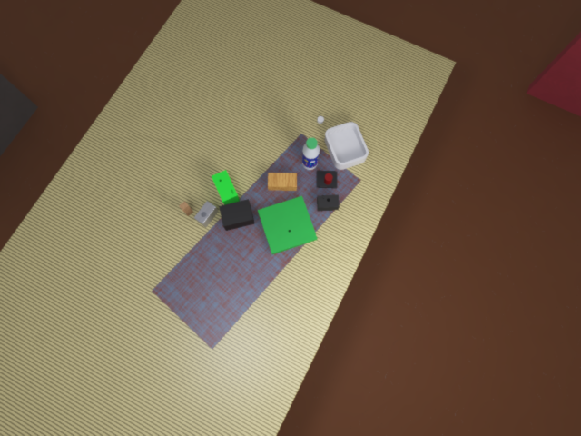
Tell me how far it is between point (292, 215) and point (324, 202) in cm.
10.0 cm
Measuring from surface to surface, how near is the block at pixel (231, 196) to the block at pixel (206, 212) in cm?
2.3 cm
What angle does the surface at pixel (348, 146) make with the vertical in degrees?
90 degrees
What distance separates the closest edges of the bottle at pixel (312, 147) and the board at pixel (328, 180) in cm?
1.2 cm
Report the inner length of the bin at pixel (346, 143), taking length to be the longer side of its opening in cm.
11.2 cm
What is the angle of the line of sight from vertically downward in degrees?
16 degrees
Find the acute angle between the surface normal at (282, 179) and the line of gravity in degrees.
0 degrees
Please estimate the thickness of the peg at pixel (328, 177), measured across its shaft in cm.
2.3 cm
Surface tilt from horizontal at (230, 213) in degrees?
0 degrees
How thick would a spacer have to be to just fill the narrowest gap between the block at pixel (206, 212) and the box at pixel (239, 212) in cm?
1.0 cm
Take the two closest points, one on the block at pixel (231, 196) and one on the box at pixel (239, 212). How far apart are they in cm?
1.0 cm
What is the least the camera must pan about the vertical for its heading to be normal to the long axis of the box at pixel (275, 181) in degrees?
1 degree
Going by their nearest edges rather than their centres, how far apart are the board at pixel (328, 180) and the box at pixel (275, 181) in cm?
5.9 cm
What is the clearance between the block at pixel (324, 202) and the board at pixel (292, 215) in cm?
3.0 cm
